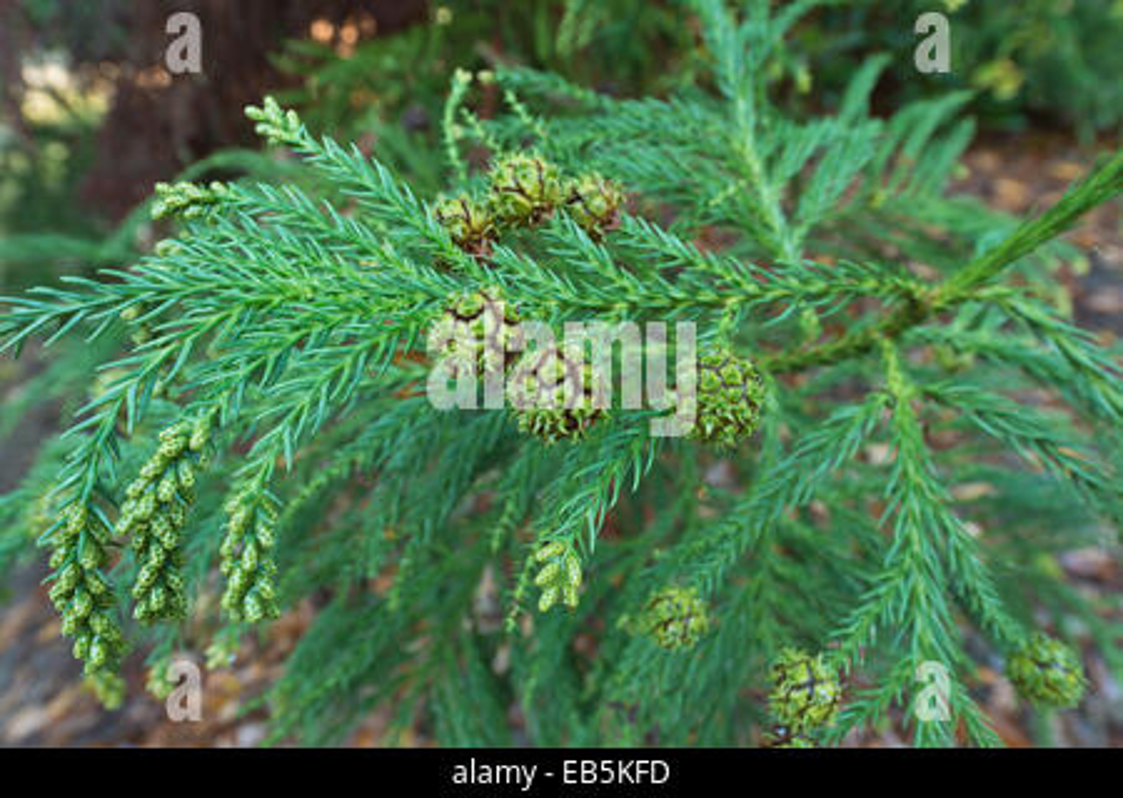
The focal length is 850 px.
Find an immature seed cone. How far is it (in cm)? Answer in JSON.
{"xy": [557, 395], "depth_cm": 16.2}
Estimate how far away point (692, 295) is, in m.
0.208
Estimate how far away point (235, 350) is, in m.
0.177
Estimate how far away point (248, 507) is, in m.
0.167
